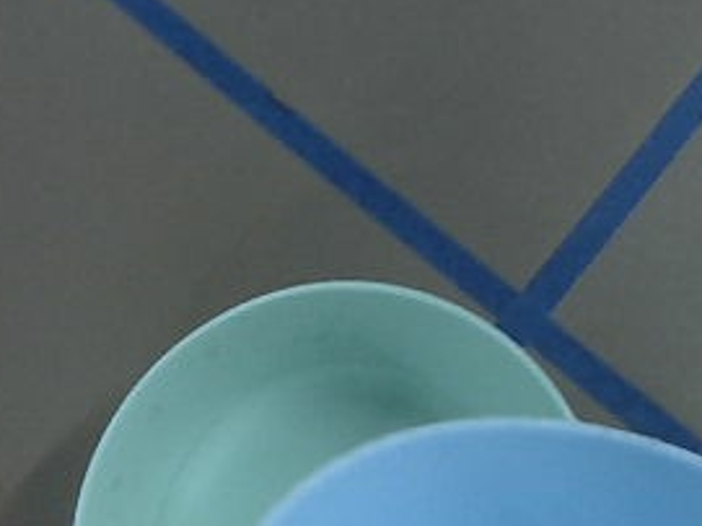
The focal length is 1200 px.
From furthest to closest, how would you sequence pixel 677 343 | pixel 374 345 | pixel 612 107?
pixel 612 107 > pixel 677 343 > pixel 374 345

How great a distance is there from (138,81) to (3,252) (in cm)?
6.3

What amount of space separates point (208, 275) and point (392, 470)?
0.629ft

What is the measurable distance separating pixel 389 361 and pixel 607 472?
0.510 ft

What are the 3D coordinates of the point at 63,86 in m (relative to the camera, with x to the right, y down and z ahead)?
(-0.084, -0.051, 0.354)

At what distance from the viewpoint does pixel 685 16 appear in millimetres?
357

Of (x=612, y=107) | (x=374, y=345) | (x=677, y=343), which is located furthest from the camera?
(x=612, y=107)

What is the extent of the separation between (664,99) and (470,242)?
0.074 metres

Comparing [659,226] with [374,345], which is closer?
[374,345]

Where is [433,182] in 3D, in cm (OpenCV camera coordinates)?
(2.4, -2.3, 34.3)

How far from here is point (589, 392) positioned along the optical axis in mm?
322

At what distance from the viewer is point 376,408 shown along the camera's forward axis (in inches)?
12.48

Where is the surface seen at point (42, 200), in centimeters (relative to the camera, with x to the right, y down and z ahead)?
(-8.7, -1.8, 34.3)

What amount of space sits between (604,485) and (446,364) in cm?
14.4

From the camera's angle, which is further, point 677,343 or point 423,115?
point 423,115

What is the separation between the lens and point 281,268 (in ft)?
1.101

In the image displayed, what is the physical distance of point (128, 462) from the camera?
28.5 centimetres

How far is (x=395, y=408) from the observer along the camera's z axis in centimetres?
31.6

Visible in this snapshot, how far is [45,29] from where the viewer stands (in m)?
0.360

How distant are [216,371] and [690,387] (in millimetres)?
129

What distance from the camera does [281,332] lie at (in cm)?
29.6

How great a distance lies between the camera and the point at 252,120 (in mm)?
350
